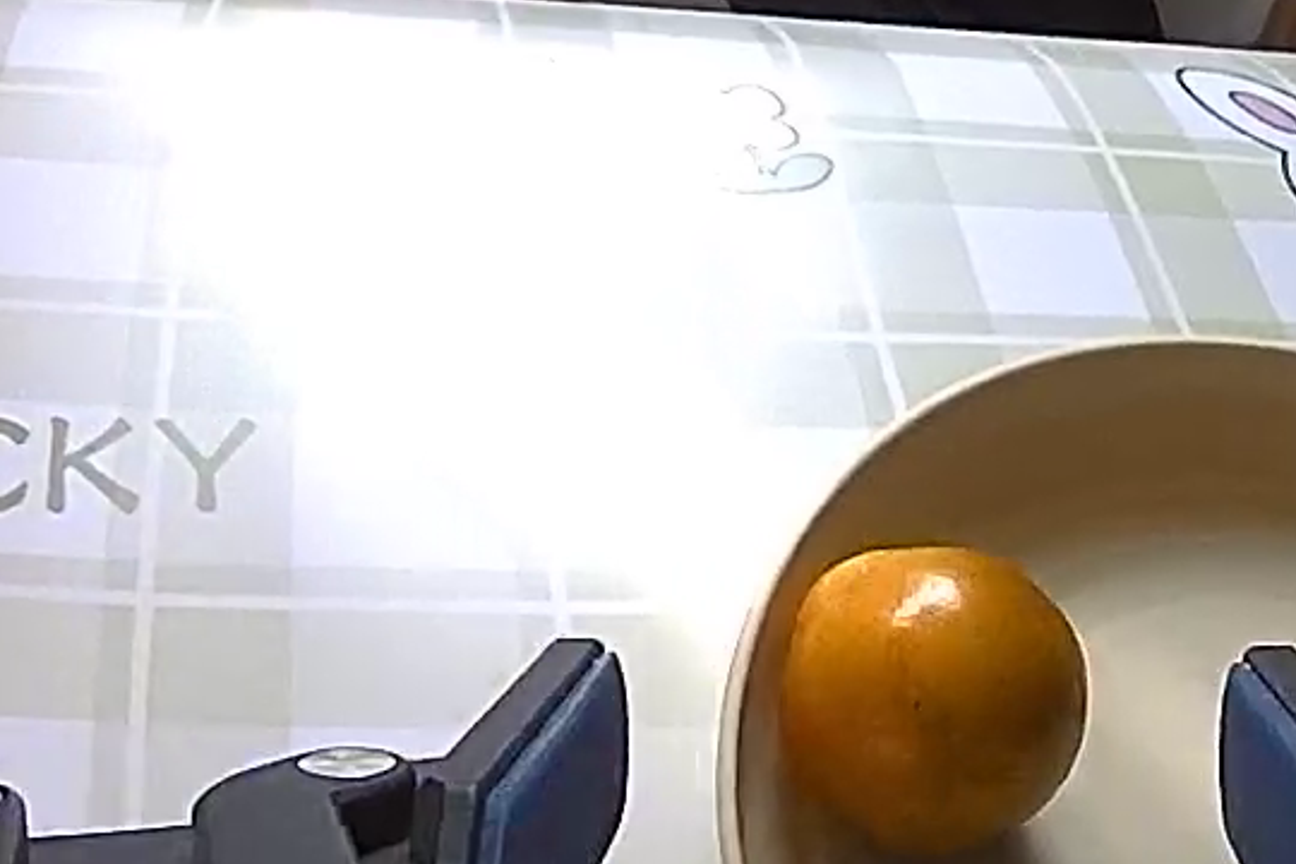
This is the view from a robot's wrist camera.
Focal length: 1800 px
Look at the plate at (1196,495): is the small orange at (930,678) to its left or its right in the photo?
Left

To bring the small orange at (930,678) over to the plate at (1196,495), does the robot need to move it down or up in the image?
Up

Is the small orange at (930,678) too wide for a parallel gripper with a 0.063m stroke? Write 1 for yes and 0 for no.
0

